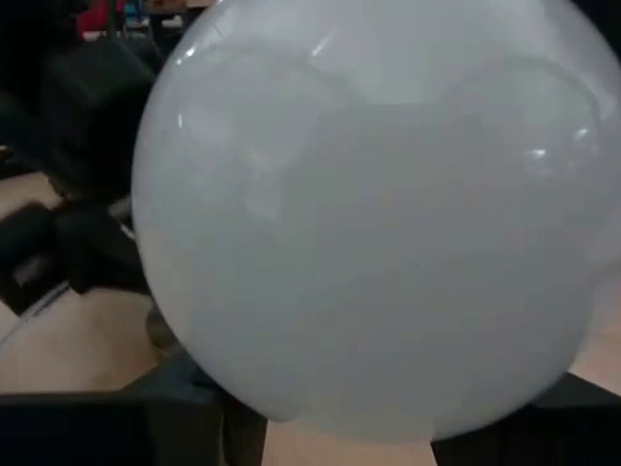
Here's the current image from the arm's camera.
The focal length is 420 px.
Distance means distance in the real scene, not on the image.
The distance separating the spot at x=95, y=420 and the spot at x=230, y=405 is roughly 0.03m.
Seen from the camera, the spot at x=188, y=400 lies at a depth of 0.05m.
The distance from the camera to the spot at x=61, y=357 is 0.26m.
